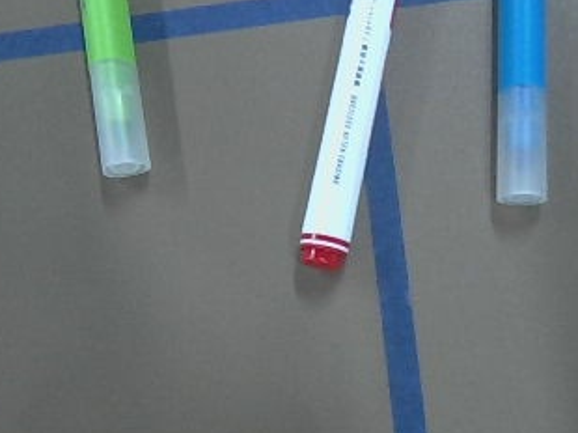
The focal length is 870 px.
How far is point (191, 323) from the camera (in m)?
0.273
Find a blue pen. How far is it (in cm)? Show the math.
Location: (515, 36)
Opposite edges: (498, 11), (545, 11)
Span in pixels = 545 - 498 = 47 px
Real span: about 1.5 cm
Depth = focal length * real span / span in pixels = 870 * 1.5 / 47 = 27.8 cm
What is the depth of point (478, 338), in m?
0.268
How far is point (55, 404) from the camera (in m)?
0.270
